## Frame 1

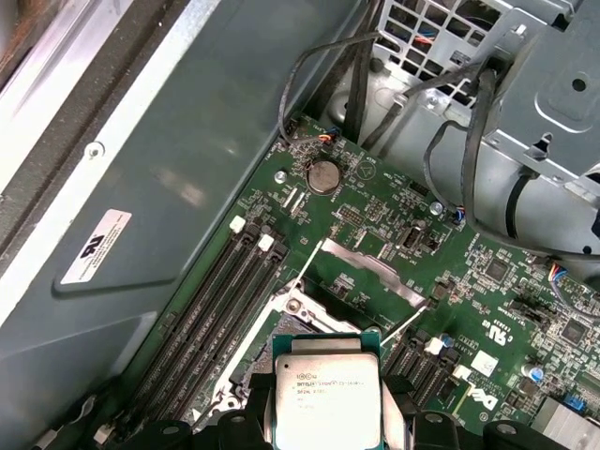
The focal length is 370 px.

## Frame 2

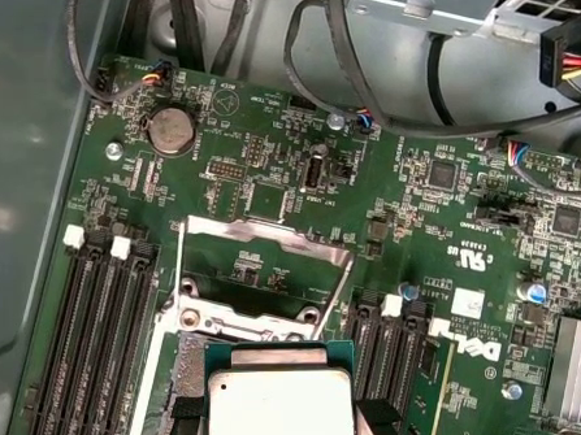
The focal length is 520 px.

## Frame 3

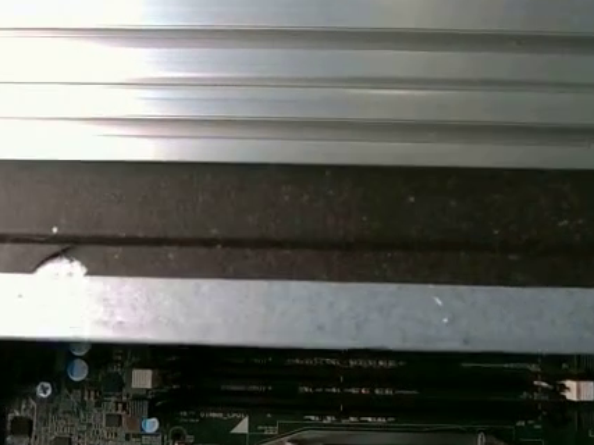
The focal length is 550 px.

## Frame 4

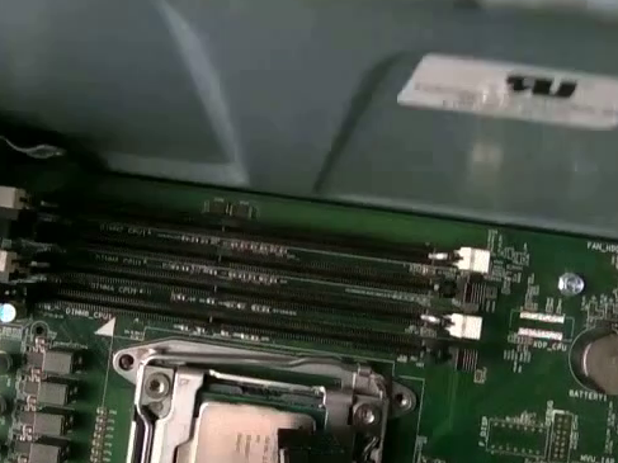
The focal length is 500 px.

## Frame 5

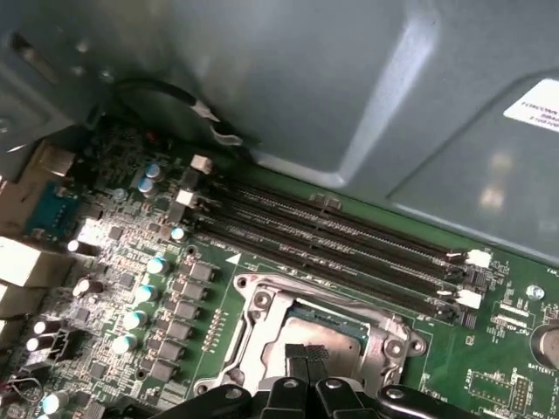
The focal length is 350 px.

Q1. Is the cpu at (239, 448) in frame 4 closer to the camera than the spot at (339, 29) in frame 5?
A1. no

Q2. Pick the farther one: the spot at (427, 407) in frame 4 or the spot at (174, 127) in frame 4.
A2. the spot at (427, 407) in frame 4

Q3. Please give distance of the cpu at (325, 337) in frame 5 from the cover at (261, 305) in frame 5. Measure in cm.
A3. 3.5 cm

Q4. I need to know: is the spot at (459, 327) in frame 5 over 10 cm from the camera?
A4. yes

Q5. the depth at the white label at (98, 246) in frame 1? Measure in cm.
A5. 13.1 cm

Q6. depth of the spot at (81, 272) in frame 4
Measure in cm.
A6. 16.6 cm

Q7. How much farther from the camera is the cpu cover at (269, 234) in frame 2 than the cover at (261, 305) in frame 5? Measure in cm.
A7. 5.7 cm

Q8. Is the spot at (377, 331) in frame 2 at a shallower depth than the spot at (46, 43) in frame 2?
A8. no

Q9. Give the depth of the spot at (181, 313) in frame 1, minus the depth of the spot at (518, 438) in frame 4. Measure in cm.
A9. 6.2 cm

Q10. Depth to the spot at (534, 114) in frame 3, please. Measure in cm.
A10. 23.4 cm

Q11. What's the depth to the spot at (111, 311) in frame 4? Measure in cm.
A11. 16.7 cm

